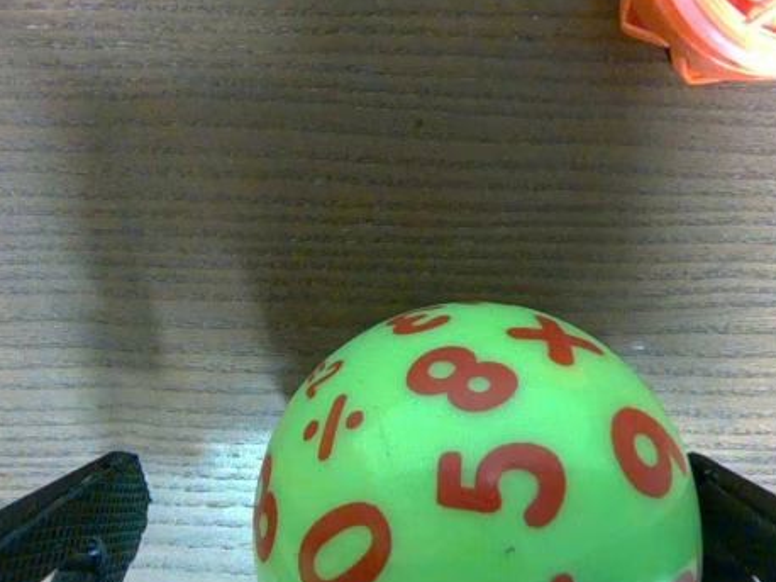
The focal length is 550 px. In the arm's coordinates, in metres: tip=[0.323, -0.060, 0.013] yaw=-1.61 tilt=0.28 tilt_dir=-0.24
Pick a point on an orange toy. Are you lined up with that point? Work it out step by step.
Orange toy: pixel (758, 22)
Spot straight below the gripper: (386, 423)
Gap right in the picture ≈ 0.056 m
Gap up in the picture ≈ 0.076 m
Picture right, in the arm's axes = (cos(yaw), sin(yaw)) = (cos(-1.61), sin(-1.61)) = (-0.039, -0.999)
Picture up, in the arm's axes = (-sin(yaw), cos(yaw)) = (0.999, -0.039)
Move = gap right × picture right + gap up × picture up = 0.056 × (-0.039, -0.999) + 0.076 × (0.999, -0.039) = (0.074, -0.059) m
Target = tip + move = (0.323, -0.060) + (0.074, -0.059) = (0.397, -0.119) m
Distance to move = √(0.074² + (-0.059)²) = 0.095 m
Lined up (within 0.02 m)? 0.095 ≥ 0.02, so no
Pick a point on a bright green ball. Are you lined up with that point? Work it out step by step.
Bright green ball: pixel (478, 458)
Spot straight below the gripper: (386, 423)
Gap right in the picture ≈ 0.009 m
Gap up in the picture ≈ 0.018 m, after correcting for the viewing angle (in raw pixels, the point is below the landing spot)
Picture right, in the arm's axes = (cos(yaw), sin(yaw)) = (cos(-1.61), sin(-1.61)) = (-0.039, -0.999)
Picture up, in the arm's axes = (-sin(yaw), cos(yaw)) = (0.999, -0.039)
Move = gap right × picture right + gap up × picture up = 0.009 × (-0.039, -0.999) + 0.018 × (0.999, -0.039) = (0.018, -0.010) m
Target = tip + move = (0.323, -0.060) + (0.018, -0.010) = (0.341, -0.070) m
Distance to move = √(0.018² + (-0.010)²) = 0.021 m
Lined up (within 0.02 m)? 0.021 ≥ 0.02, so no
